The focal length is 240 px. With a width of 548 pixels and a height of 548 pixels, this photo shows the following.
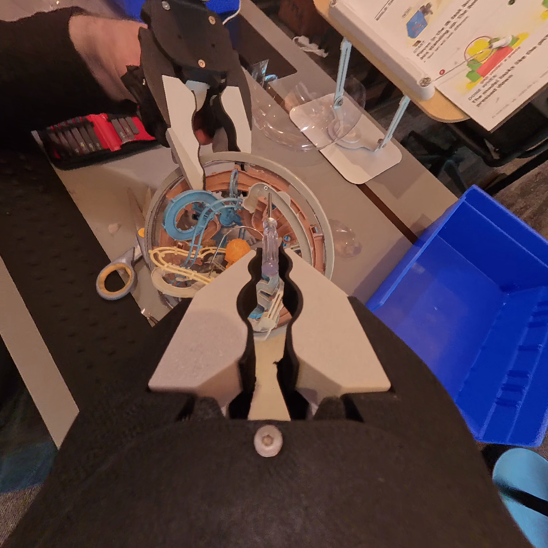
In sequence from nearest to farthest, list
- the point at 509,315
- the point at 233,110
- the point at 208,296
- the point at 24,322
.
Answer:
the point at 208,296 < the point at 233,110 < the point at 24,322 < the point at 509,315

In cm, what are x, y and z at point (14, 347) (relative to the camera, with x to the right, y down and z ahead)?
(-31.2, 8.9, 28.8)

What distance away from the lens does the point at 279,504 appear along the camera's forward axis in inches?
1.63

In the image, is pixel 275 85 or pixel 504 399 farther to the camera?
pixel 275 85

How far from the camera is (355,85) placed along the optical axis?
0.449 m

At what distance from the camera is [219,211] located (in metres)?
0.223

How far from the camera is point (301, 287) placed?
10.0cm

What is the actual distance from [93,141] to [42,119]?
0.122 meters

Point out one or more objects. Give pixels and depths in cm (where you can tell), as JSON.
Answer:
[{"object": "white stand", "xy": [373, 164], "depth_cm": 50.3}, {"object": "black mat", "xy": [45, 235], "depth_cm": 32.0}, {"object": "clear-handled screwdriver", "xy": [269, 238]}]

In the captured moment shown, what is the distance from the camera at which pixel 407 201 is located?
0.488m

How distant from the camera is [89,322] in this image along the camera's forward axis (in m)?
0.293

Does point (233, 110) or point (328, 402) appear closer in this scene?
point (328, 402)

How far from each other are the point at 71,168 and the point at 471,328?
703 mm

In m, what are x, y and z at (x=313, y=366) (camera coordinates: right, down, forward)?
(0.011, 0.026, 0.069)

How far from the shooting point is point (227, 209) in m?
0.222

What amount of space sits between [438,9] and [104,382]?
2.065ft

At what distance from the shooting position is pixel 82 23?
23.0 centimetres

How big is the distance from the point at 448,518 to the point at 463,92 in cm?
45.6
